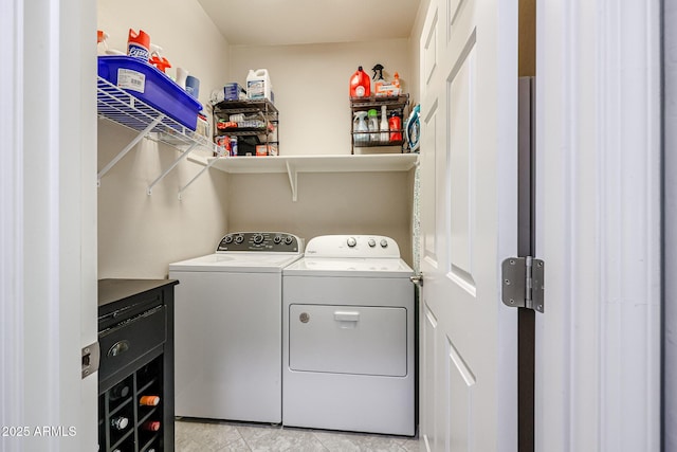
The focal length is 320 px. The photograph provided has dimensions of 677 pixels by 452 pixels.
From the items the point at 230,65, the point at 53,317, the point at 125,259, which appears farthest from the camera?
the point at 230,65

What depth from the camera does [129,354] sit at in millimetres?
1062

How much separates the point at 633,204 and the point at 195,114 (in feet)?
5.36

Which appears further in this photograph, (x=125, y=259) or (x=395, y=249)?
(x=395, y=249)

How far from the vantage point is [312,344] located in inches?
70.4

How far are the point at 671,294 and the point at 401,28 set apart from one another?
2599 mm

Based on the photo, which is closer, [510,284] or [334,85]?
[510,284]

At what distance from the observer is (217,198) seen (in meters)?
2.52

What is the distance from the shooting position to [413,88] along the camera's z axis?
8.01 ft

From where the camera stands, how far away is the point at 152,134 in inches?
66.5

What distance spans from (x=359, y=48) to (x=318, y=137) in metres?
0.79

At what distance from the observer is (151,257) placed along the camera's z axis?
1.72m

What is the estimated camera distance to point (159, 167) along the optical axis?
182 centimetres

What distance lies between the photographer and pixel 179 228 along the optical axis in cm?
200

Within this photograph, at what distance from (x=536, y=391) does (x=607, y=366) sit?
172 mm

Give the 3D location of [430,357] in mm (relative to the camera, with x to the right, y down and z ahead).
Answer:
(353, 506, 1240)

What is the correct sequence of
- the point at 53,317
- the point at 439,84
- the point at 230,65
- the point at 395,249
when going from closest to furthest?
the point at 53,317 < the point at 439,84 < the point at 395,249 < the point at 230,65

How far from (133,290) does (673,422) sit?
53.7 inches

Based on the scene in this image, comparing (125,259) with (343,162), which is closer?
(125,259)

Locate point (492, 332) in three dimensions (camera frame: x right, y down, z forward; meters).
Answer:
(0.30, 0.21, 0.64)

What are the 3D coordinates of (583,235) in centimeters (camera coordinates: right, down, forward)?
(35, 1, 46)

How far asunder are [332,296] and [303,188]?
3.84ft

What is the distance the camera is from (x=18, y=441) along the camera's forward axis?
509mm
